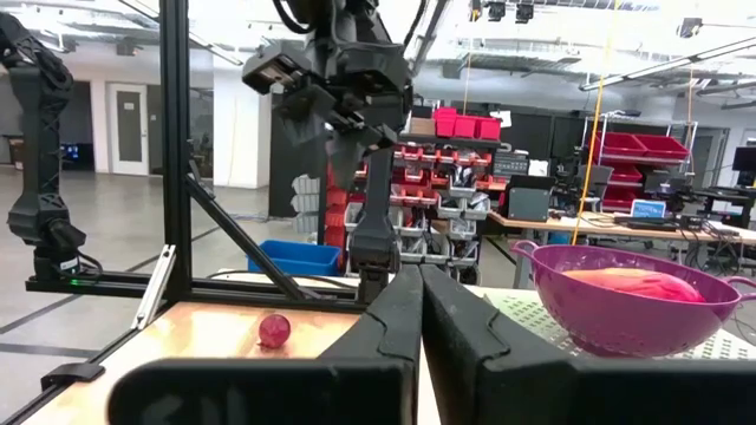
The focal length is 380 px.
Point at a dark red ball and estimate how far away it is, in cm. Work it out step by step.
Pixel: (274, 332)
Edges: (274, 314), (274, 347)
Apparent size = 347 - 314 = 33 px
True size ≈ 4.8 cm
Distance from the camera = focal length · true size / apparent size = 380 · 4.8 / 33 = 55.3 cm
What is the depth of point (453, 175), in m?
2.258
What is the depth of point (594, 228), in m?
2.190
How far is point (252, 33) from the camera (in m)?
4.790
